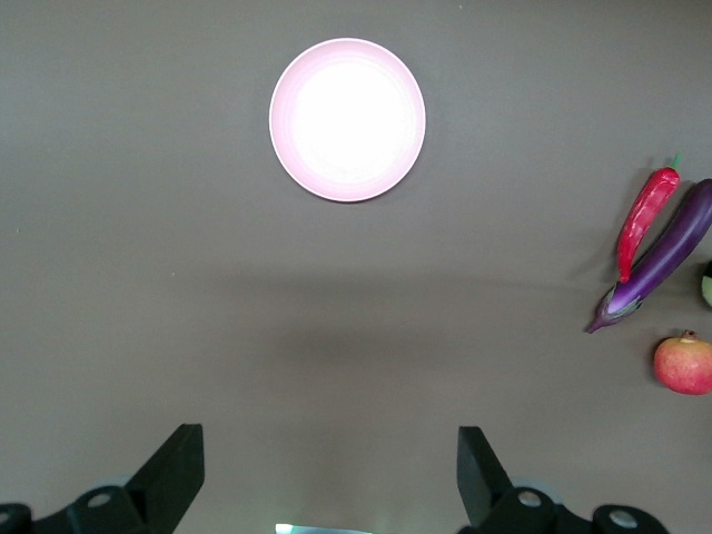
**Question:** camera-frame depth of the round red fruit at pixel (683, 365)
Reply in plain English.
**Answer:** The depth is 569 mm.

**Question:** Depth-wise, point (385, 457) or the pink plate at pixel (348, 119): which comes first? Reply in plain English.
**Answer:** The pink plate at pixel (348, 119), I think.

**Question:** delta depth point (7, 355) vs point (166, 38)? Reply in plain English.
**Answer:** That's about 92 mm.

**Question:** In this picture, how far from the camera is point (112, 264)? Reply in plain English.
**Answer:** About 608 mm.

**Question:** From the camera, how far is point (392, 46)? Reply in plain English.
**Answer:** The camera is 544 mm from point (392, 46).

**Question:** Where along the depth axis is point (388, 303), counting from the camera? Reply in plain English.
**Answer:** I'd say 612 mm.

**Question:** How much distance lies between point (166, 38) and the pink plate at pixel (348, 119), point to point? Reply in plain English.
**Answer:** Best guess: 255 mm.

